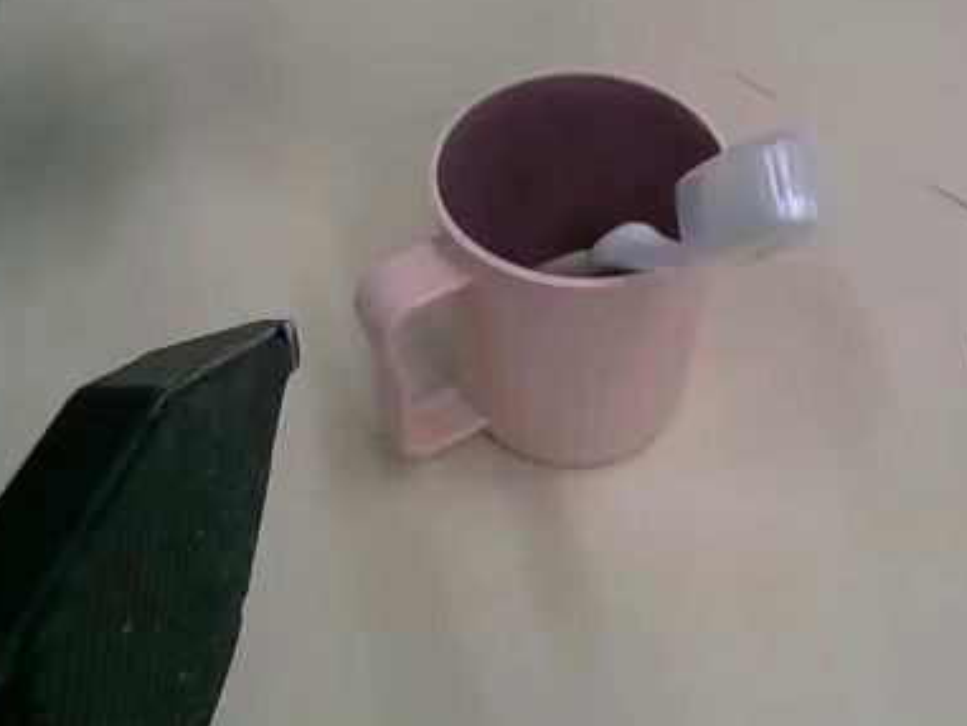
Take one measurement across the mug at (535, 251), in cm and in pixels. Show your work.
True span ~ 11.3 cm
Endpoints: (513, 451), (555, 78)
Span in the image = sqrt((555 - 513)**2 + (451 - 78)**2) = 375 px
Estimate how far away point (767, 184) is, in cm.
22.7
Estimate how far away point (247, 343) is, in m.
0.09
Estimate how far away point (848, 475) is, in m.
0.32
